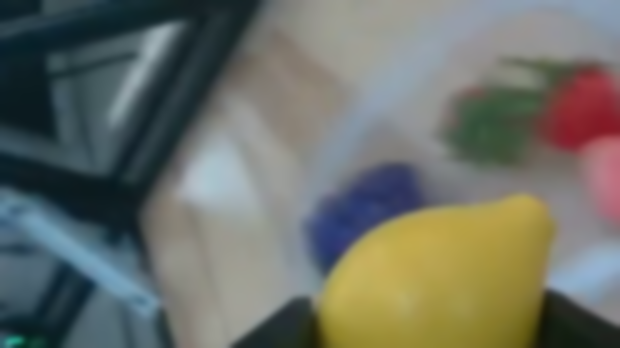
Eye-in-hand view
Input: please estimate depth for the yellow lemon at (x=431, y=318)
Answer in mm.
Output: 91 mm
